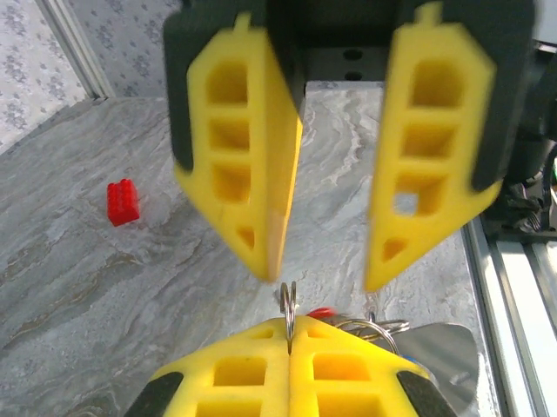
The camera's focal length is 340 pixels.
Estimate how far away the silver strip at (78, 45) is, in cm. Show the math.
Physical span: about 5.3 cm
Endpoints: (65, 53), (87, 41)
Span in pixels = sqrt((87 - 65)^2 + (53 - 41)^2) = 25 px
Distance = focal length * physical span / span in pixels = 340 * 5.3 / 25 = 72.1 cm
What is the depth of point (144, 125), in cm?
59.8
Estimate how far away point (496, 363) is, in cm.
24.7
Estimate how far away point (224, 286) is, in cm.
33.0
